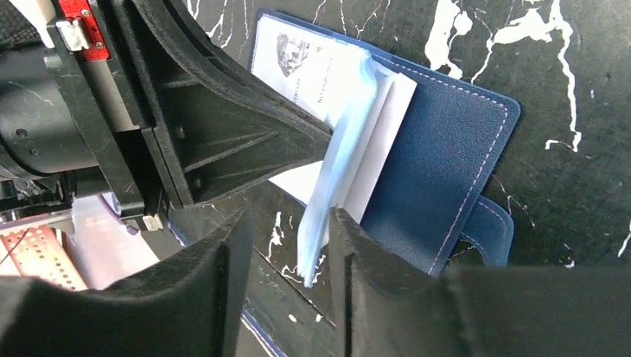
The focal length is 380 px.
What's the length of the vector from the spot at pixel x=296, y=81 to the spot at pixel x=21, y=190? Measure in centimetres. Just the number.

28.8

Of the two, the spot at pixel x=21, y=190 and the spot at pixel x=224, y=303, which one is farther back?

spot at pixel x=21, y=190

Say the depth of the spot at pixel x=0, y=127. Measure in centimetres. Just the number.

13.7

